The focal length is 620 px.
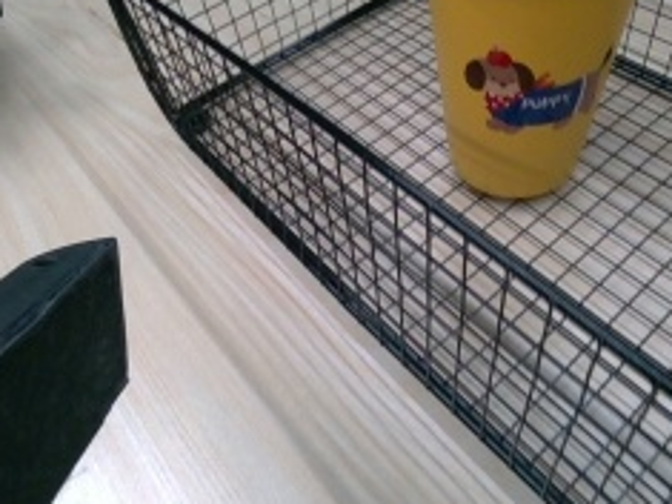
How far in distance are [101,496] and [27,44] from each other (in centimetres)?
33.7

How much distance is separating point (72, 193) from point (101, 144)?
0.125ft

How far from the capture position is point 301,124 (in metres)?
0.332

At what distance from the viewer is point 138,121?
361 millimetres

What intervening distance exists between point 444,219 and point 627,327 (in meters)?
0.118

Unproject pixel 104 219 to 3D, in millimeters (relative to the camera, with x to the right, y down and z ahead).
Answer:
(-117, -17, 316)

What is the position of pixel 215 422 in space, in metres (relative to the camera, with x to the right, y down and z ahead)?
(-0.046, 0.064, 0.241)

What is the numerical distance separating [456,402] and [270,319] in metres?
0.085

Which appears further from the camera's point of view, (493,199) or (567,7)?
(493,199)

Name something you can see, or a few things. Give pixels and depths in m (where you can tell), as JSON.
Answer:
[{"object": "cup", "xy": [521, 58], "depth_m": 0.210}, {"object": "basket wall", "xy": [315, 158]}]

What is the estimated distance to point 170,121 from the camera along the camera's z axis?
347 millimetres

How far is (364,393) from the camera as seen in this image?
24.0cm

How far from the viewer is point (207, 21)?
1.376 ft

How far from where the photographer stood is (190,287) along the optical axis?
0.282 metres

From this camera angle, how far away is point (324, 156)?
31.9cm

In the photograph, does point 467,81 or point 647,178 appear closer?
point 467,81

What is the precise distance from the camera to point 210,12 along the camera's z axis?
42.5 cm

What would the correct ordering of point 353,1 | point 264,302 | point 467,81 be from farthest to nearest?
point 353,1 > point 264,302 > point 467,81
